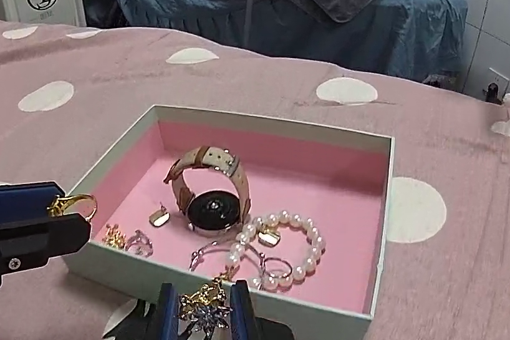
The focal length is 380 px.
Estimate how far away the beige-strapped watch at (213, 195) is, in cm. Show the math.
Real size: about 6.2 cm
Edge pixels: (190, 150), (232, 229)
Size in the image = sqrt((232 - 190)^2 + (229 - 150)^2) = 89 px
Distance = focal length * real size / size in the image = 380 * 6.2 / 89 = 26.5 cm
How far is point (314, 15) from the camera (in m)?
0.747
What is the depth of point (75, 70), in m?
0.465
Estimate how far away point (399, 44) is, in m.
0.733
